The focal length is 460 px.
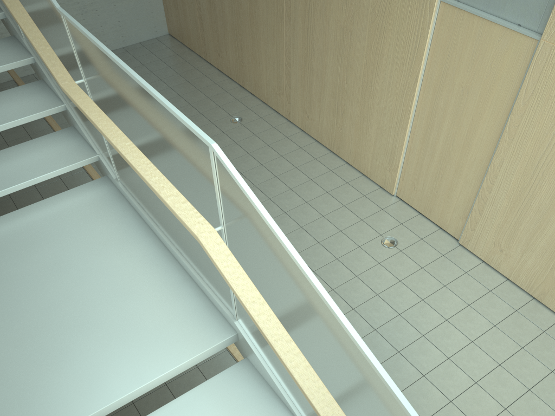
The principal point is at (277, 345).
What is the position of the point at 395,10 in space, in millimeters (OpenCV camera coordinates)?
(1122, -3177, 4362)

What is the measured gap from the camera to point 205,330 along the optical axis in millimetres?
2515

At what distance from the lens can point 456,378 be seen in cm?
414

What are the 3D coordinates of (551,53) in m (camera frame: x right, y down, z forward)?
(2.06, -2.20, 3.46)

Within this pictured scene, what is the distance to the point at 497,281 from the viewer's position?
15.8 feet

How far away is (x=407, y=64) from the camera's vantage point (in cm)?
454

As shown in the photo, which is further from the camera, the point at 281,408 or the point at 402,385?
the point at 402,385

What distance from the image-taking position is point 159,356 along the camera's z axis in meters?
2.42

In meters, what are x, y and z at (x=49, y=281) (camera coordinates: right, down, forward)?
(-1.36, -0.38, 2.74)

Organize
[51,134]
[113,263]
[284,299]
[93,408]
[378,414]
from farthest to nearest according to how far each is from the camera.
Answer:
[51,134] > [113,263] > [93,408] > [284,299] > [378,414]

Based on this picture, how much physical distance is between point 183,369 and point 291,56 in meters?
5.25

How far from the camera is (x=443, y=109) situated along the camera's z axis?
449 centimetres

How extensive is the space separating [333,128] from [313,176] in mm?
688

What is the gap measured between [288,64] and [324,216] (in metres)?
2.30

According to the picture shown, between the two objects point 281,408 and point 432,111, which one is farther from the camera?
point 432,111

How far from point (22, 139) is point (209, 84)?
9.63 ft

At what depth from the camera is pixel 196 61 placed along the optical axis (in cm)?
780

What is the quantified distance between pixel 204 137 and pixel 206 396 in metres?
1.29

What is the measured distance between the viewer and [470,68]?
13.4ft

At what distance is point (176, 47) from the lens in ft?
26.7

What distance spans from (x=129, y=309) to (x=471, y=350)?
3167mm

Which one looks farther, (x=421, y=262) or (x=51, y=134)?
(x=421, y=262)

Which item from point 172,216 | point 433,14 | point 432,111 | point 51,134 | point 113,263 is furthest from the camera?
point 432,111
